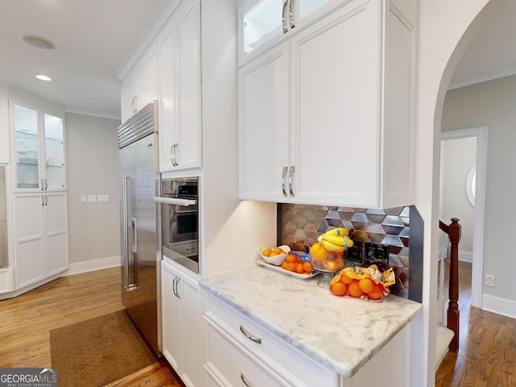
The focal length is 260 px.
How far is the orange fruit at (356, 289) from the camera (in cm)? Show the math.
Opposite edges: (355, 280), (355, 297)
Physical span: about 8.1 cm
Apparent span = 297 - 280 = 17 px
Distance = focal length * physical span / apparent span = 260 * 8.1 / 17 = 123.9 cm
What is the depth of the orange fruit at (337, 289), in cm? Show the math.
Opposite edges: (329, 288), (347, 288)
Physical span: about 8.4 cm
Apparent span = 347 - 329 = 18 px
Distance = focal length * physical span / apparent span = 260 * 8.4 / 18 = 121.3 cm
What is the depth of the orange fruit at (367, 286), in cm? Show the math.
Opposite edges: (363, 277), (371, 292)
Physical span: about 7.5 cm
Apparent span = sqrt((371 - 363)^2 + (292 - 277)^2) = 17 px
Distance = focal length * physical span / apparent span = 260 * 7.5 / 17 = 114.7 cm
